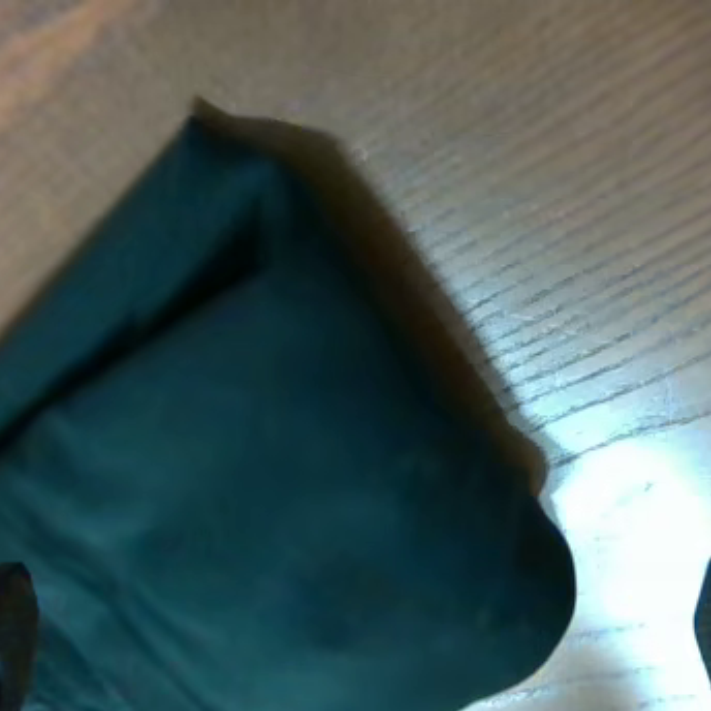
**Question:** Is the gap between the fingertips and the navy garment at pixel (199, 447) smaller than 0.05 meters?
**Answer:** no

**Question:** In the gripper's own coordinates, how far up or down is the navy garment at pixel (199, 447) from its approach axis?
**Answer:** 0.031 meters down

